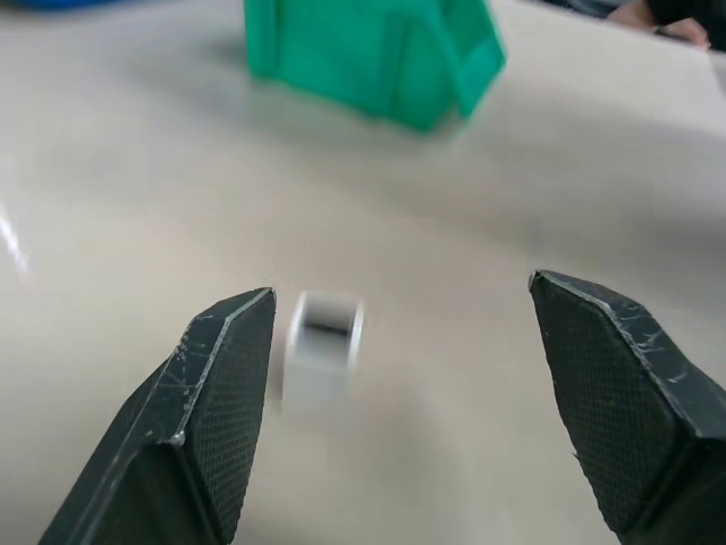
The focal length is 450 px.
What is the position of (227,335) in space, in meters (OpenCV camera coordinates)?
(-0.022, 0.010, 0.072)

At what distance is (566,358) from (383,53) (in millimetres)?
226

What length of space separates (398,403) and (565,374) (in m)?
0.06

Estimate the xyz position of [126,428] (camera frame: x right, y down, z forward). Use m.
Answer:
(-0.031, 0.021, 0.059)

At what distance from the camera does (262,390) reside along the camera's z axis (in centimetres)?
9.1

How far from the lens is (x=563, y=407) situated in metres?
0.09

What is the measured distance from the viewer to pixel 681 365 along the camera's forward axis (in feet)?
0.20

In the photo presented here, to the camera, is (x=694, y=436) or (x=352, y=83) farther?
(x=352, y=83)

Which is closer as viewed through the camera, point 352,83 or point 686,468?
point 686,468

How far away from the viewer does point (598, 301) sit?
0.08 m

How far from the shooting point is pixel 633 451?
0.06 meters

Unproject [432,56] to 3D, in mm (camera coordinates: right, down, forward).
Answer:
(38, -119, 245)

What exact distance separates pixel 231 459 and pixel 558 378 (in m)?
0.06

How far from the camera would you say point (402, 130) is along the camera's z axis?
0.944 ft

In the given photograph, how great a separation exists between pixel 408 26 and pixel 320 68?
6.8cm

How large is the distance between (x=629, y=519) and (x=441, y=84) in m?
0.24

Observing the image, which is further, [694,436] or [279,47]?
[279,47]

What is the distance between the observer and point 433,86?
0.26m

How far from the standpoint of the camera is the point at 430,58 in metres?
0.25

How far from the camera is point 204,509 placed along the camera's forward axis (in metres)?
0.06
